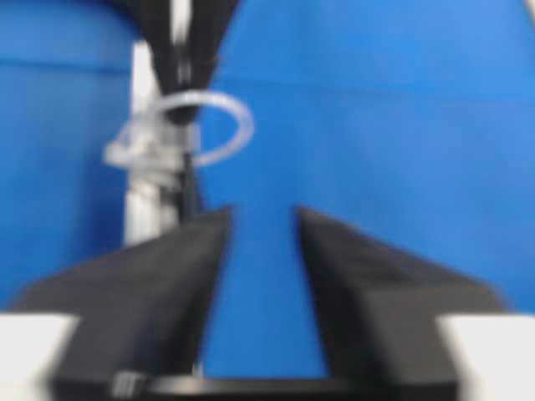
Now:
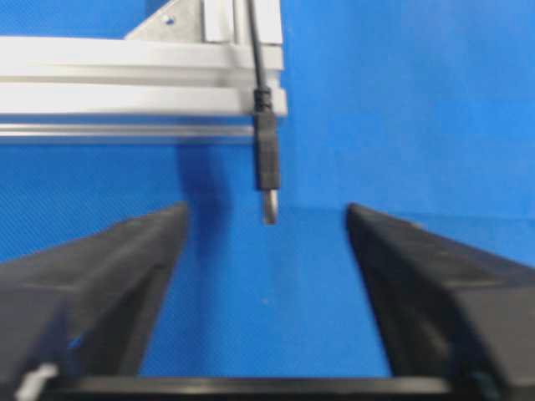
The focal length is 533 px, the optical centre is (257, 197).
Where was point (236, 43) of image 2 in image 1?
out of view
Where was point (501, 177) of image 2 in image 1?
out of view
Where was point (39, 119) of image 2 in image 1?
out of view
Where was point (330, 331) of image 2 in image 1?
out of view
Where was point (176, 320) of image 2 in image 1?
out of view
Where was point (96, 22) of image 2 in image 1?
out of view
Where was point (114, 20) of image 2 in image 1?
out of view
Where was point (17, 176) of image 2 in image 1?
out of view
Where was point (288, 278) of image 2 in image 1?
out of view
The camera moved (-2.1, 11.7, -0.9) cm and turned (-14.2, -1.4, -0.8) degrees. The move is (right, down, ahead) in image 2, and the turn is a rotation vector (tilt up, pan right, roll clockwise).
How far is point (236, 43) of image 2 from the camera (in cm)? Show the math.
In image 1: out of view, so can't triangulate
Depth ≈ 20.5 cm
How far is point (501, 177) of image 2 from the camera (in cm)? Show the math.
In image 1: out of view, so can't triangulate
Depth ≈ 23.7 cm
